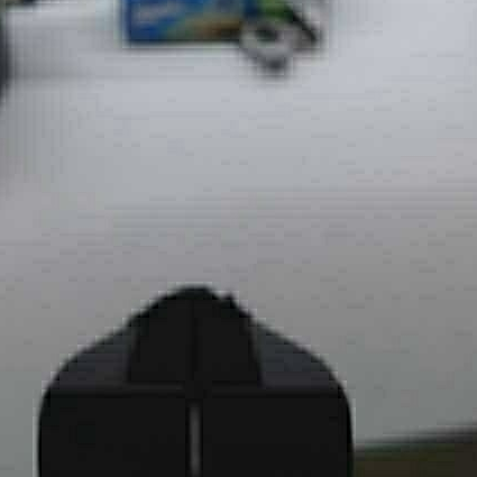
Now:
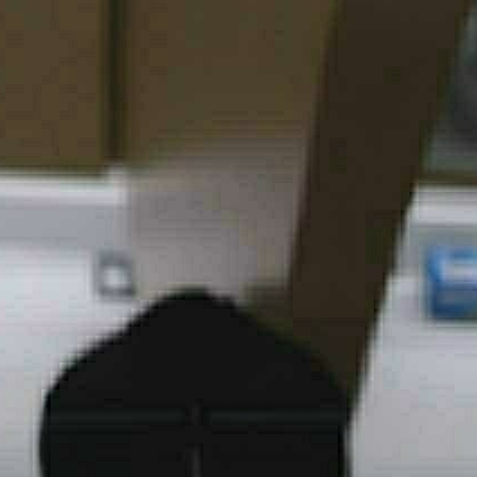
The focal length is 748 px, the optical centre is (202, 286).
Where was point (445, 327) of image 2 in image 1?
[149, 51]
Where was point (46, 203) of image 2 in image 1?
out of view
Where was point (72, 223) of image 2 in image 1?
out of view
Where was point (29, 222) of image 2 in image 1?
out of view
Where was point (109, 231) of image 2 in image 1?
out of view
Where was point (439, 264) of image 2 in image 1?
out of view
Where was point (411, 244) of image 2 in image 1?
out of view
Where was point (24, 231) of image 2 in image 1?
out of view
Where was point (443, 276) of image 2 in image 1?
out of view
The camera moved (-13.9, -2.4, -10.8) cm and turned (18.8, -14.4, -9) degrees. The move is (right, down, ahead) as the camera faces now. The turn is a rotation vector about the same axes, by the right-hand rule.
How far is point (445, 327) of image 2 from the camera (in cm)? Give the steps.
In image 1: (149, 51)
Lens distortion: small
Corrected for the turn = (149, 51) rotated by (-18.8, 14.4, 9) degrees = (355, 312)
Parallax in x = 355 − 445 = -90 px
Pixels from centre = 355 − 202 = 153 px
Depth = (focal length × move right − pixels from centre × move ahead) ÷ parallax = (748 × (-13.9) − 153 × (-10.8)) ÷ (-90) = (-10397.2 − (-1652.4)) ÷ (-90) = -8744.8 ÷ (-90) = 97.2 cm
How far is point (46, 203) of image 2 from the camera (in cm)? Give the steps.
In image 1: out of view, so can't triangulate
Estimated depth ≈ 99.3 cm
